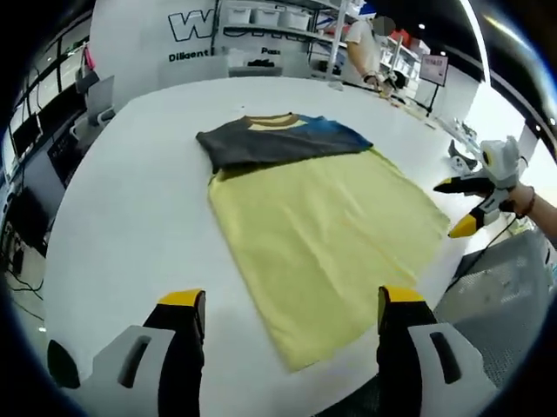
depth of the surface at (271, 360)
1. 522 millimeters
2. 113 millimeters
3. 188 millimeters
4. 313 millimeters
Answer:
2
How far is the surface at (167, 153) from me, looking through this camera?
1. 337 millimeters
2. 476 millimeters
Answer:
1
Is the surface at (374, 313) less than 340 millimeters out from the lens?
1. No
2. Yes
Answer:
2
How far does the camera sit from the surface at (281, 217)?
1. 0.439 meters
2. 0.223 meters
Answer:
2
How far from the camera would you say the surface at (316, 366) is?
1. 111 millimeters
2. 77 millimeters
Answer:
1
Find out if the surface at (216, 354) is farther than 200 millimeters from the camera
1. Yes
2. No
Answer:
2
